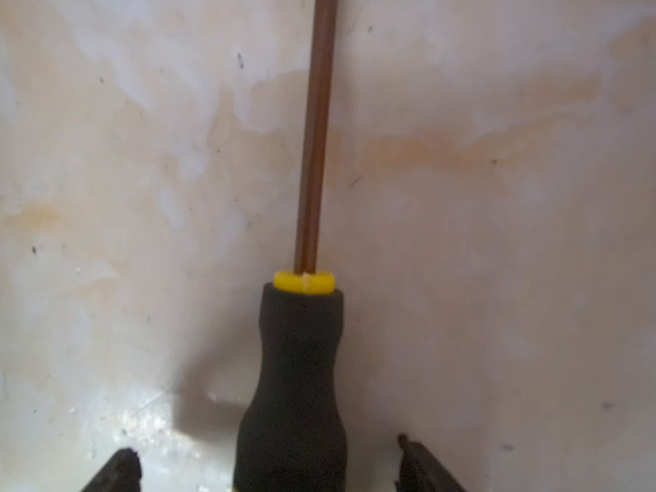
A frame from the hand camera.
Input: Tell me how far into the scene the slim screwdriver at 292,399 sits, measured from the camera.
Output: 0.082 m.
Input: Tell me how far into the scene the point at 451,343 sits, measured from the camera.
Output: 0.094 m.
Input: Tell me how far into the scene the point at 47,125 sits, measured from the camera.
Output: 0.090 m.
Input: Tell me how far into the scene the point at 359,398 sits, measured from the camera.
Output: 0.096 m.
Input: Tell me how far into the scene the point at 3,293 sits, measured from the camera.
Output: 0.095 m.
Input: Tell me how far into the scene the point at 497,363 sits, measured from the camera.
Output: 0.094 m.
